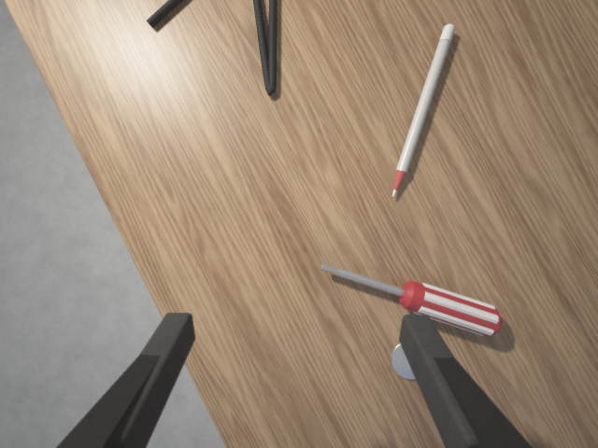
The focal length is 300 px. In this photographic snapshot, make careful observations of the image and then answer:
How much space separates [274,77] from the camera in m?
0.200

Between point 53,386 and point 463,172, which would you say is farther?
point 53,386

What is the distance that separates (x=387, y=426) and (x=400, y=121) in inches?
8.05

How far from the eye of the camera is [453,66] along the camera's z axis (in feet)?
0.653

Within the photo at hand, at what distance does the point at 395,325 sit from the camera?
0.652ft

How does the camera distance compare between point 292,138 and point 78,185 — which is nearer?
point 292,138

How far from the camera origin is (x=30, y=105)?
976 millimetres

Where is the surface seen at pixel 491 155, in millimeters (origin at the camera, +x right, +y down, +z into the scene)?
(128, -46, 197)

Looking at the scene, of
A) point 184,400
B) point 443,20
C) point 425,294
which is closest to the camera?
point 425,294

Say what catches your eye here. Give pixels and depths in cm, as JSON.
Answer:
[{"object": "screwdriver", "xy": [434, 302], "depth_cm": 17.9}, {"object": "pen", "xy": [423, 105], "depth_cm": 19.3}]

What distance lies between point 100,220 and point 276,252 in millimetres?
983

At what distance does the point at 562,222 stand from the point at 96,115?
0.325m

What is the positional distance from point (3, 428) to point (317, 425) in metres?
1.349

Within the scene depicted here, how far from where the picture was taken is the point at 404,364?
19.6 cm

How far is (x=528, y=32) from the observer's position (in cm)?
19.7

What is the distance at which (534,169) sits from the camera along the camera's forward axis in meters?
0.196

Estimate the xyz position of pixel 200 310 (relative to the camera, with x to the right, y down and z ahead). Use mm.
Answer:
(-68, 60, 205)

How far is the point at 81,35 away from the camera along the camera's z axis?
21.2 centimetres
